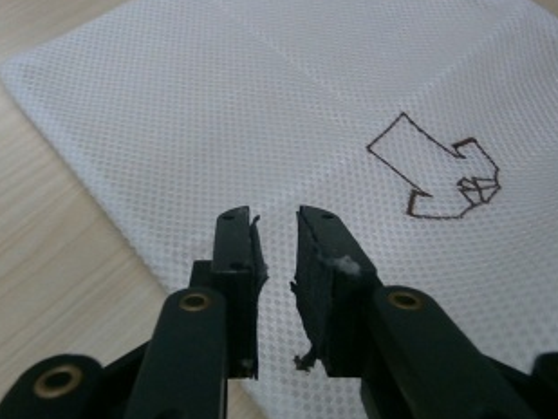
If I drew a straight line from point <156, 98> to point <398, 69>, how long would it be (cm)? A rough figure will do. 14
whether point <29, 199> is farther from the viewer than point <398, 69> Nope.
Camera distance of point <186, 111> (cm)? A rough figure will do. 22
